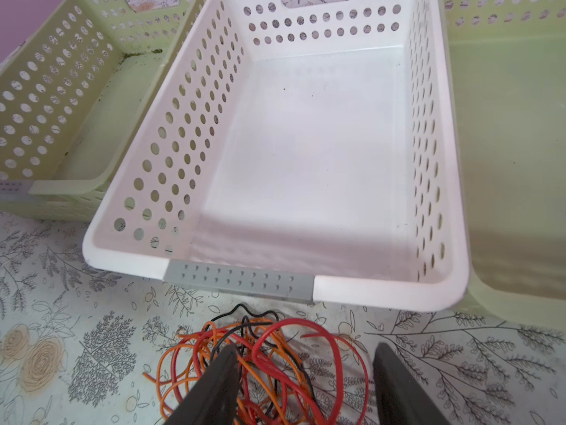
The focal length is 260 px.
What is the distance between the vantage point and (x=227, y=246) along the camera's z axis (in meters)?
0.23

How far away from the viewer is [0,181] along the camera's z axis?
211 mm

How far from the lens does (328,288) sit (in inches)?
4.60

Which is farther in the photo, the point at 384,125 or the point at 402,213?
the point at 384,125

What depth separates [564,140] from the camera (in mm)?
192

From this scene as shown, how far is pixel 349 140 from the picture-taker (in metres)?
0.25

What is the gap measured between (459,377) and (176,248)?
22.8 centimetres

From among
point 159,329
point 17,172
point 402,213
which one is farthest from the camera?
point 17,172

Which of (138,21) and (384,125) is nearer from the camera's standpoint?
(384,125)

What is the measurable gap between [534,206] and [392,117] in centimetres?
13.4

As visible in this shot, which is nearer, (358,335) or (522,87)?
(358,335)

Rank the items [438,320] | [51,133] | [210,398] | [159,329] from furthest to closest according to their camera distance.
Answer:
[51,133] > [159,329] > [438,320] > [210,398]

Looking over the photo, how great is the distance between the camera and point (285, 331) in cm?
19.4

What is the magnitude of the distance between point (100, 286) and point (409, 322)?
0.27m

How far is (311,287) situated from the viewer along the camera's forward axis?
0.391ft

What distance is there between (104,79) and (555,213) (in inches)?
21.24

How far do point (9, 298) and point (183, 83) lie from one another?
26.1 cm

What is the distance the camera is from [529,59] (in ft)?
0.76

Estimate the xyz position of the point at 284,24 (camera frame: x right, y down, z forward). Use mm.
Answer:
(3, -208, 307)

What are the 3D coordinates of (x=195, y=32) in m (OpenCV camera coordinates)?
(-0.079, -0.156, 0.247)

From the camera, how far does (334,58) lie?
30.4cm

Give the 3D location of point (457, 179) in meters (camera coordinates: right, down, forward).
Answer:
(0.087, -0.015, 0.121)

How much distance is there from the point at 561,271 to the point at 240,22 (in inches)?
14.77
